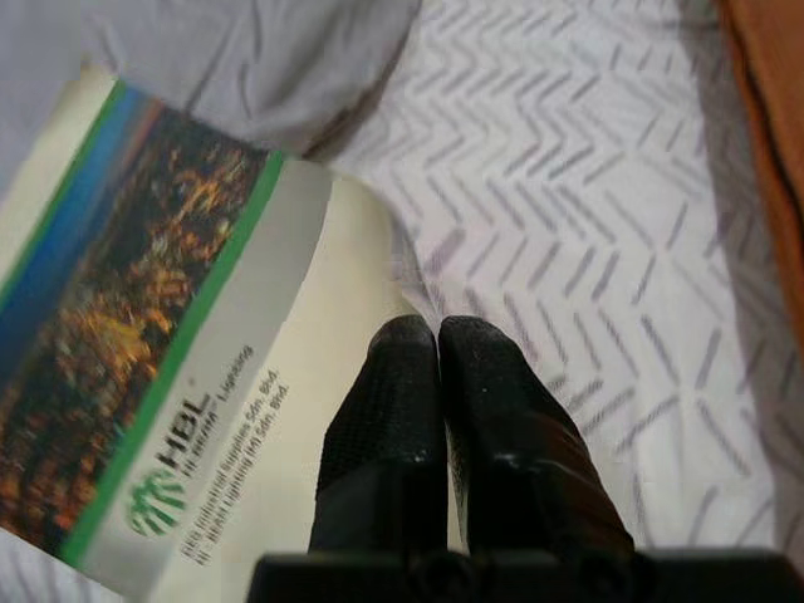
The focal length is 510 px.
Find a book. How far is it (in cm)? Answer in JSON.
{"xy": [199, 289], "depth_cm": 20.8}
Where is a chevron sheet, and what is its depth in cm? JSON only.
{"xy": [554, 147], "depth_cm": 29.4}
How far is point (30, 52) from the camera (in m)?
0.332
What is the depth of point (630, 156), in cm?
28.8
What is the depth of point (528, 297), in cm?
24.8
